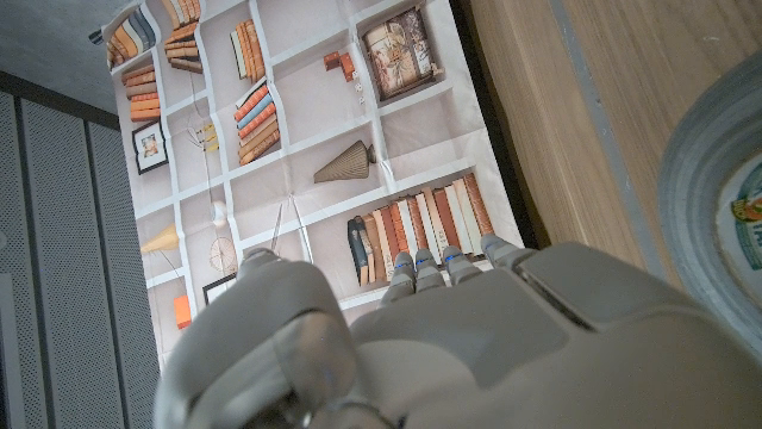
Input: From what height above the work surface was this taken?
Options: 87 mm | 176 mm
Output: 176 mm
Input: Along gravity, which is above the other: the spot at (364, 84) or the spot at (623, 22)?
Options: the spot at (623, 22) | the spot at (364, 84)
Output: the spot at (364, 84)
